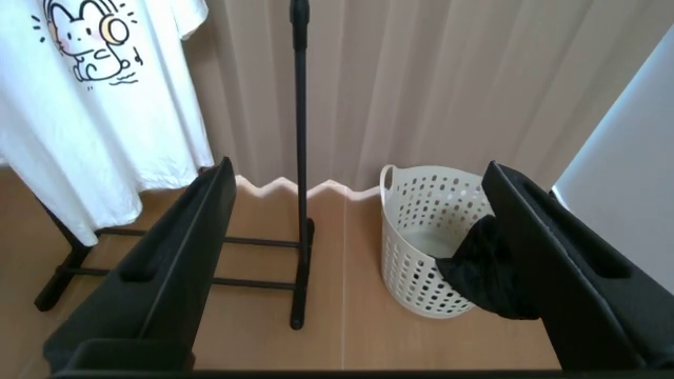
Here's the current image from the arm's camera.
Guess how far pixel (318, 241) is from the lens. 1.229m
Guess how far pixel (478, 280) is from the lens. 0.770m
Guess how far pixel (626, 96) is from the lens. 1.056m
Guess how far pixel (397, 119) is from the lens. 1.169m
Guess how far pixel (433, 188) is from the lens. 1.116m
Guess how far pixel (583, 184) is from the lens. 1.208m
